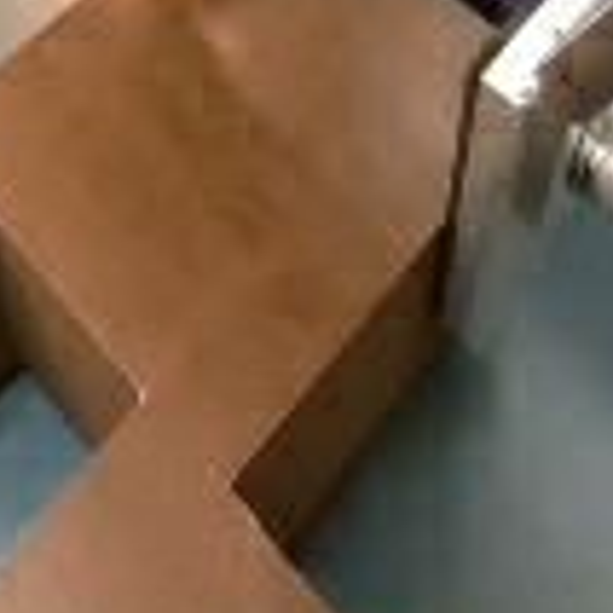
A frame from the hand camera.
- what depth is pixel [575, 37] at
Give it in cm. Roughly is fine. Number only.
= 11
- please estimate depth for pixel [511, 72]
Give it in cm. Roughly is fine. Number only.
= 11
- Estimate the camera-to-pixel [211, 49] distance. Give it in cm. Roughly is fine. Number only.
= 14
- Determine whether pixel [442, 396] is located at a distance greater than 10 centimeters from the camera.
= Yes
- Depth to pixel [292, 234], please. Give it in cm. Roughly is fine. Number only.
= 13
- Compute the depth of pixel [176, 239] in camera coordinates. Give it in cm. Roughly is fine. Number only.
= 13
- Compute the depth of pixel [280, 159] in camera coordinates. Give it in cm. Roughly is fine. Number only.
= 13
